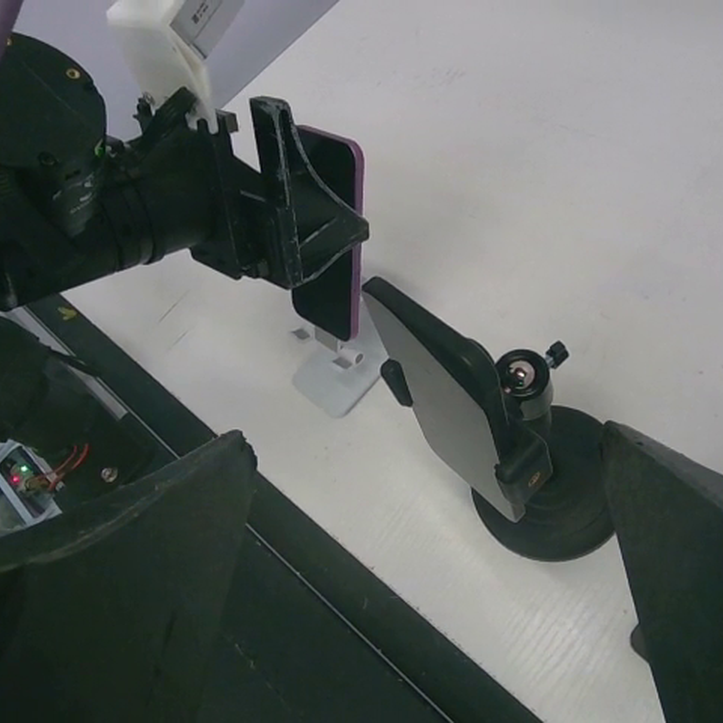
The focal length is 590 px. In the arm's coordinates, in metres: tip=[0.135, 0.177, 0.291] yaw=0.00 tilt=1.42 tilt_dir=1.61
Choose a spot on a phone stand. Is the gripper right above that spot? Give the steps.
Phone stand: at (524, 452)
Going straight down, the gripper lands at: (533, 606)
Error right in the picture ≈ 0.018 m
Error up in the picture ≈ 0.032 m
Picture right, in the arm's axes = (cos(yaw), sin(yaw)) = (cos(0.00), sin(0.00)) = (1.000, 0.000)
Picture up, in the arm's axes = (-sin(yaw), cos(yaw)) = (0.000, 1.000)
Move = error right · picture right + error up · picture up = 0.018 · (1.000, 0.000) + 0.032 · (0.000, 1.000) = (0.018, 0.032) m
Target = tip + move = (0.135, 0.177) + (0.018, 0.032) = (0.153, 0.209) m
Length of the move = √(0.018² + 0.032²) = 0.037 m
Lined up (within 0.02 m)? 0.037 ≥ 0.02, so no
